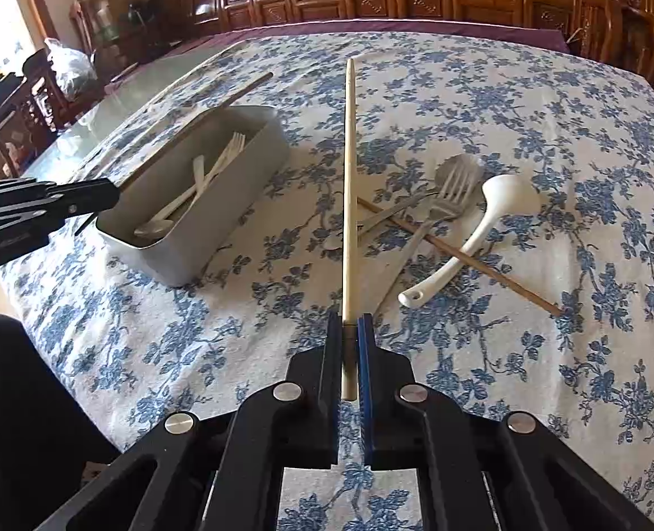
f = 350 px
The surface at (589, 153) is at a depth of 28.4 cm.
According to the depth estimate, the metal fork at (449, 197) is 27.7 cm from the camera.
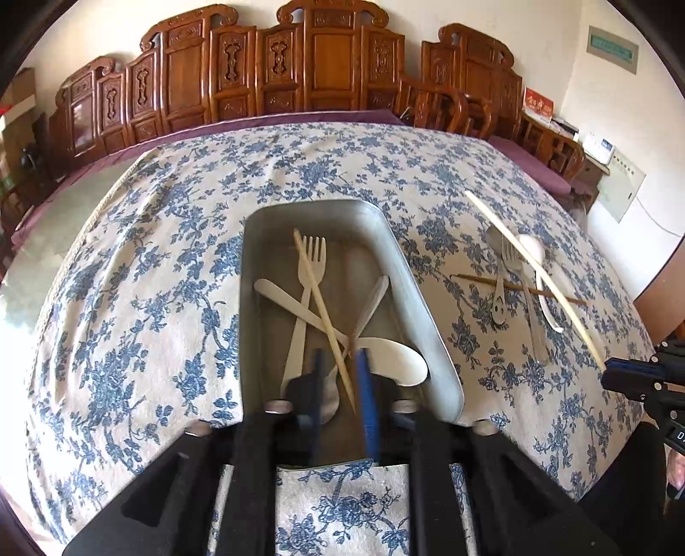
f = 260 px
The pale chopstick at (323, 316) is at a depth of 20.4 cm.
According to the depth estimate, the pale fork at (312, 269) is 23.6 cm from the camera.
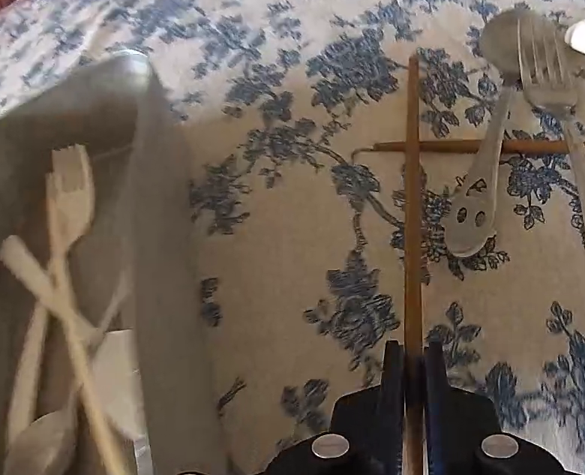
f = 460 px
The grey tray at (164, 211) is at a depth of 16.8 cm.
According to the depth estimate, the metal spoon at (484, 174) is 16.9 cm from the camera.
